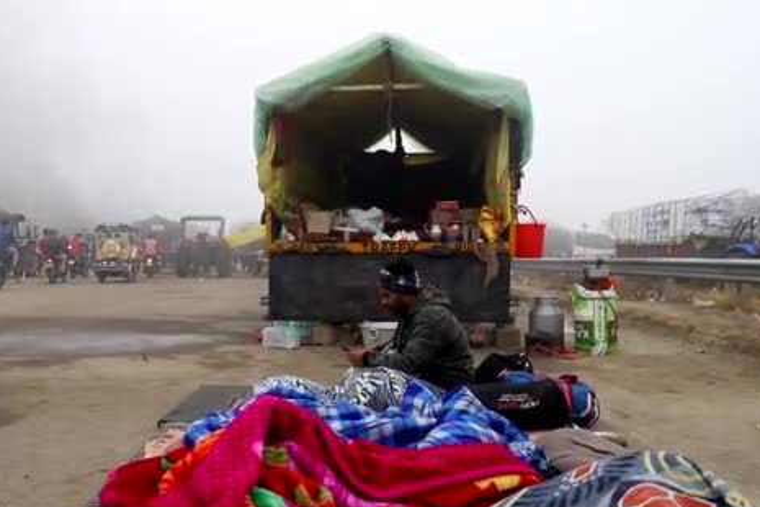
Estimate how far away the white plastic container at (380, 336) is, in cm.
682.6
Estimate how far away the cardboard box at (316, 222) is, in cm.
753.1
